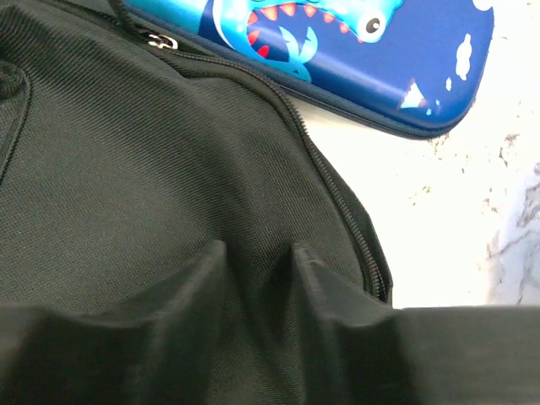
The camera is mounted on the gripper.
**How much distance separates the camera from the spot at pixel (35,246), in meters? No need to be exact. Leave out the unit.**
0.13

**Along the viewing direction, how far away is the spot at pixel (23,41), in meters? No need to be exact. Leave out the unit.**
0.12

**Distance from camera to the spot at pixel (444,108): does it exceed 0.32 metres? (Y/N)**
N.

